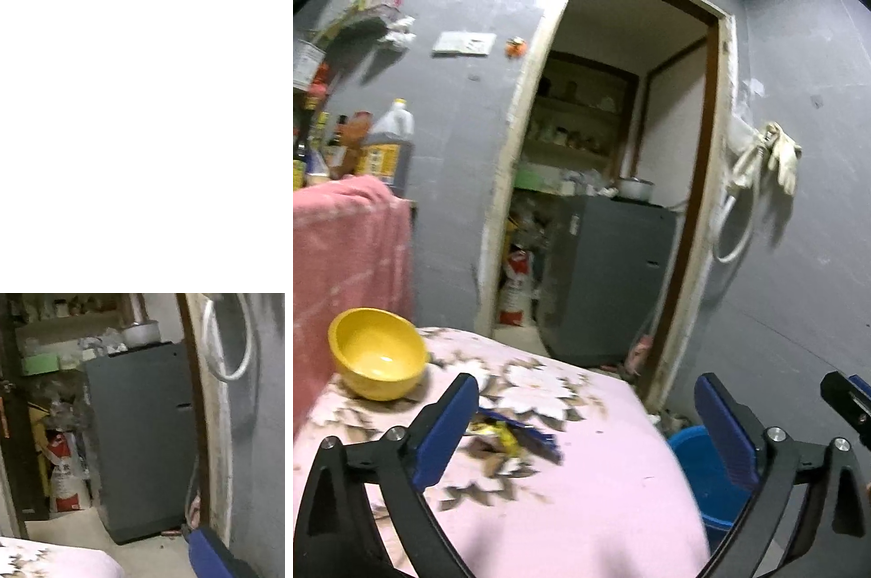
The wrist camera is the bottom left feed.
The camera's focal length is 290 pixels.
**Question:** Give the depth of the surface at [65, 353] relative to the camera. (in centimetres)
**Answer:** Maybe 203.0 centimetres.

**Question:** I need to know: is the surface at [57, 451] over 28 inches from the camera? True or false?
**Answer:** True.

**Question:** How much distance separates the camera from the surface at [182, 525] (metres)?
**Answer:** It's 1.366 metres away.

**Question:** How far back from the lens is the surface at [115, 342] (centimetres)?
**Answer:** The surface at [115, 342] sits about 210.0 centimetres away.

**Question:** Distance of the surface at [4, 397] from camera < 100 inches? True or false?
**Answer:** True.

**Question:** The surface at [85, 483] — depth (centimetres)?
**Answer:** 177.9 centimetres or so.

